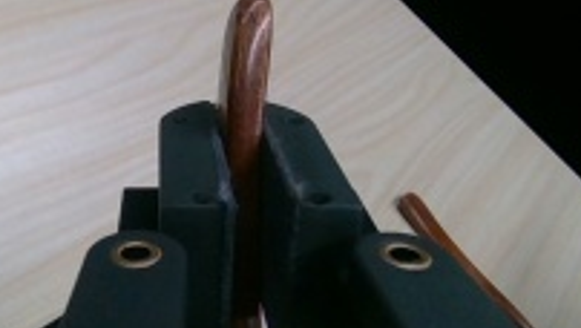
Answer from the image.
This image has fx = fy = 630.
Q: Find the real distance, not the image one, between the spot at pixel [18, 269] and the spot at pixel [205, 33].
A: ~20.0 centimetres
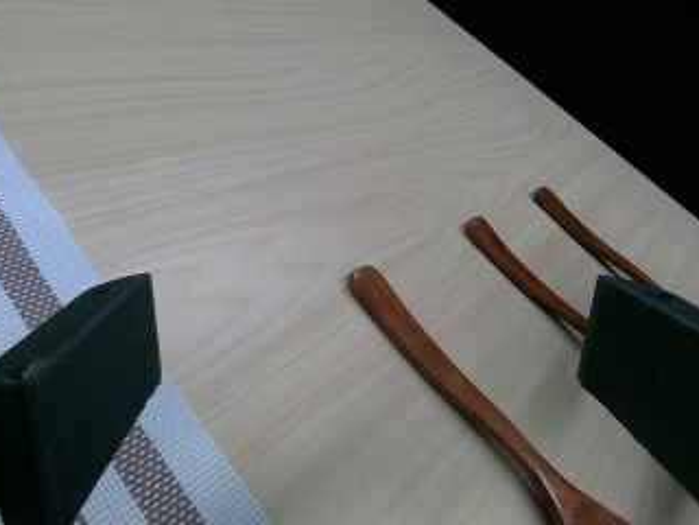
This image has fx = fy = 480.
Q: Find the real distance, not the image one, between the spot at pixel [496, 77] and the spot at pixel [431, 322].
A: ~35.8 centimetres
